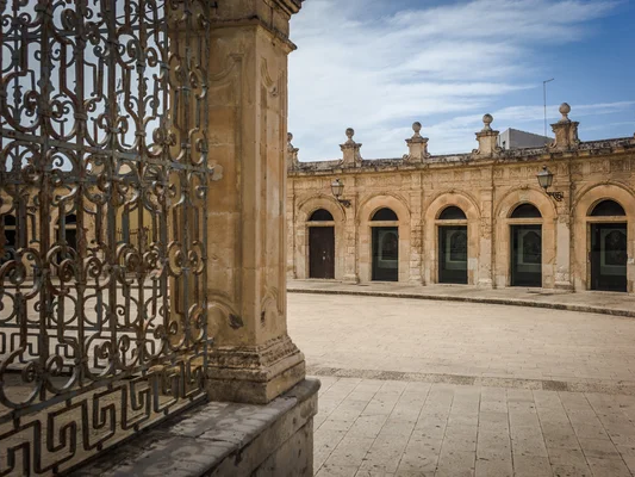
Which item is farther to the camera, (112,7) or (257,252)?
(257,252)

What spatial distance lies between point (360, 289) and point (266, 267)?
52.9ft

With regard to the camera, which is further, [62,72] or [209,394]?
[209,394]

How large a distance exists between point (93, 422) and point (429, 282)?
62.6 feet

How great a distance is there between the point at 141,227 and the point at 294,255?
67.2 ft

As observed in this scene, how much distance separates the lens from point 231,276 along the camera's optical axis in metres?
3.60

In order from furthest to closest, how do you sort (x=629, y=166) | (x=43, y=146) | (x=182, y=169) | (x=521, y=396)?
(x=629, y=166) → (x=521, y=396) → (x=182, y=169) → (x=43, y=146)

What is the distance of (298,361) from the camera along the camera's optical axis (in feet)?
13.0

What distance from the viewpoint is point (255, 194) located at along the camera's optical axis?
356cm

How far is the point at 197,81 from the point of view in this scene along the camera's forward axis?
3492 mm

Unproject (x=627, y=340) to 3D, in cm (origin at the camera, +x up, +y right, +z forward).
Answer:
(-188, 571, 1025)

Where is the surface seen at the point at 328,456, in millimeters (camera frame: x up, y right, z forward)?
(-1864, 93, 4816)

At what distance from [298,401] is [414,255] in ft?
58.8

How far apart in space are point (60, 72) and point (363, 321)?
1070 cm

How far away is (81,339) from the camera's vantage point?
2.65 metres

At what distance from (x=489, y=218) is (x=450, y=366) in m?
12.7

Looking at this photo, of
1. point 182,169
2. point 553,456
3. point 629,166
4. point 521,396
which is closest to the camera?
point 182,169

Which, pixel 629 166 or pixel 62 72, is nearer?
pixel 62 72

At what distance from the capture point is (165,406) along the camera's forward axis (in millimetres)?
3170

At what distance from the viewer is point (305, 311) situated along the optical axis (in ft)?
46.9

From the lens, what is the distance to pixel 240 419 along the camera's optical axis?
10.5 feet

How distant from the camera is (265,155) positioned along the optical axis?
368 cm

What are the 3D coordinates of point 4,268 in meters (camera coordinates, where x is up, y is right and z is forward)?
(-0.12, -1.22, 2.21)
